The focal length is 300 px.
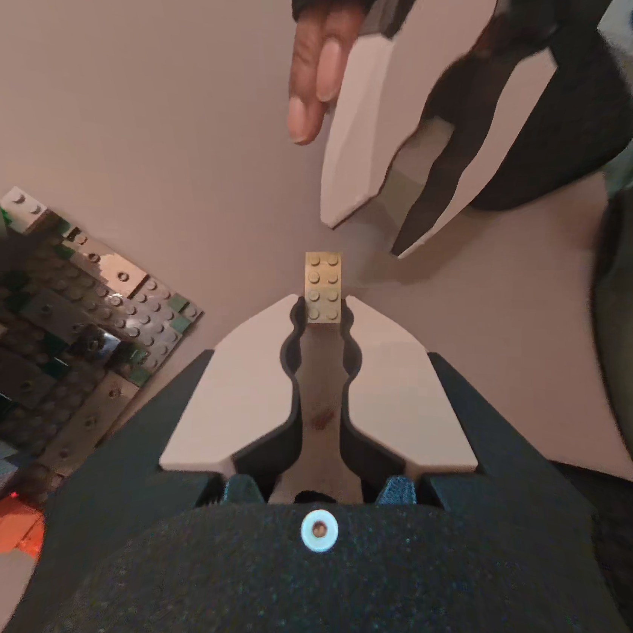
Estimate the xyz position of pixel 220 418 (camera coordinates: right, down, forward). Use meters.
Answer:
(-0.022, 0.024, 0.072)

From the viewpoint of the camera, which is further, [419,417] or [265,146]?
[265,146]

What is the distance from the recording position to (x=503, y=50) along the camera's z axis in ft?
0.379

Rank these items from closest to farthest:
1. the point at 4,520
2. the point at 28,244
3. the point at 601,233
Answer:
the point at 4,520
the point at 28,244
the point at 601,233

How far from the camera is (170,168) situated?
0.176 m

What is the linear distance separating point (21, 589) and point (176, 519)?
16.6 centimetres

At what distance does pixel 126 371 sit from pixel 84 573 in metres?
0.122

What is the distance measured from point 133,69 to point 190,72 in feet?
0.101

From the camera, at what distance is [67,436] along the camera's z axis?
14.4cm

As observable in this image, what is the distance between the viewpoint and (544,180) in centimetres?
20.5

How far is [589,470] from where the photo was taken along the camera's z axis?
0.623 feet

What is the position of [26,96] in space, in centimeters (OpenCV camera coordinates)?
(-15.3, -11.6, 16.7)

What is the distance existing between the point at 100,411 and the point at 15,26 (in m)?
0.211

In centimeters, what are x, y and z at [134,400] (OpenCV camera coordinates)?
(-9.2, 4.3, 15.7)

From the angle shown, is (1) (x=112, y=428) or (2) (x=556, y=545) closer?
(2) (x=556, y=545)

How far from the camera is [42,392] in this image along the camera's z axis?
0.145 meters

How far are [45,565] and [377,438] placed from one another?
0.199 feet

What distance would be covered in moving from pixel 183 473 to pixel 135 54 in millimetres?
232

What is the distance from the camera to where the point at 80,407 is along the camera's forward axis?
149mm

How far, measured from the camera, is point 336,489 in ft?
0.551

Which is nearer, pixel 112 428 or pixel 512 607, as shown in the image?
pixel 512 607

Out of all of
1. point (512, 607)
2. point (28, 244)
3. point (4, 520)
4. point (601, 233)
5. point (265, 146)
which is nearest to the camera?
point (512, 607)

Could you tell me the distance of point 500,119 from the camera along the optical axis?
0.119 meters
